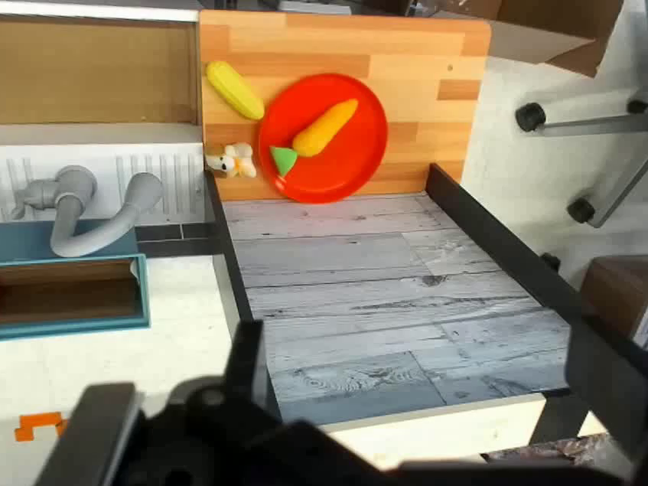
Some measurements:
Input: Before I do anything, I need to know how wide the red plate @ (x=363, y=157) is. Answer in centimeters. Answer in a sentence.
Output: The red plate @ (x=363, y=157) is approximately 18.4 cm in width.
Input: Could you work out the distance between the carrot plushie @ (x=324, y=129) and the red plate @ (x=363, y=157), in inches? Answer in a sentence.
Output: The distance from the carrot plushie @ (x=324, y=129) to the red plate @ (x=363, y=157) is 3.0 in.
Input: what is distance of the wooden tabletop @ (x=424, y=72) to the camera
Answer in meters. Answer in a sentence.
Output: The wooden tabletop @ (x=424, y=72) appears at a camera distance of 0.771 m.
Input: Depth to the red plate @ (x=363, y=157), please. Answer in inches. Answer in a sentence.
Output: Looking through the camera, the red plate @ (x=363, y=157) is about 31.6 in away.
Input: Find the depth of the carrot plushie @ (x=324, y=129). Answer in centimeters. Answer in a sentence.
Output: From where the picture was taken, the carrot plushie @ (x=324, y=129) is about 75.9 cm away.
